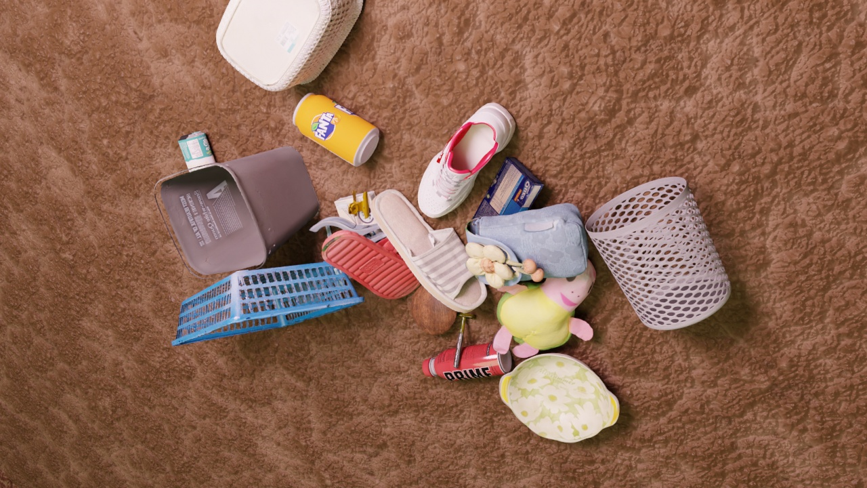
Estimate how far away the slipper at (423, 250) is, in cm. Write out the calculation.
Opposite edges: (389, 189), (474, 309)
Real span across the view ≈ 26.5 cm
Span in pixels = √((474 − 389)² + (309 − 189)²) = 147 px
Focal length ≈ 620 px
Distance = focal length × real span / span in pixels = 620 × 26.5 / 147 = 111.8 cm
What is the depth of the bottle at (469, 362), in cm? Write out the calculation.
Opposite edges: (422, 367), (512, 357)
Real span across the view ≈ 17.7 cm
Span in pixels = √((512 − 422)² + (367 − 357)²) = 91 px
Distance = focal length × real span / span in pixels = 620 × 17.7 / 91 = 120.6 cm
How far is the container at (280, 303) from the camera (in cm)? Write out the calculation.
Opposite edges: (177, 330), (362, 297)
Real span across the view ≈ 36.0 cm
Span in pixels = √((362 − 177)² + (330 − 297)²) = 188 px
Distance = focal length × real span / span in pixels = 620 × 36.0 / 188 = 118.7 cm
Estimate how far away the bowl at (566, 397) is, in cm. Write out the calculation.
Opposite edges: (524, 359), (591, 437)
Real span across the view ≈ 19.0 cm
Span in pixels = √((591 − 524)² + (437 − 359)²) = 103 px
Distance = focal length × real span / span in pixels = 620 × 19.0 / 103 = 114.4 cm
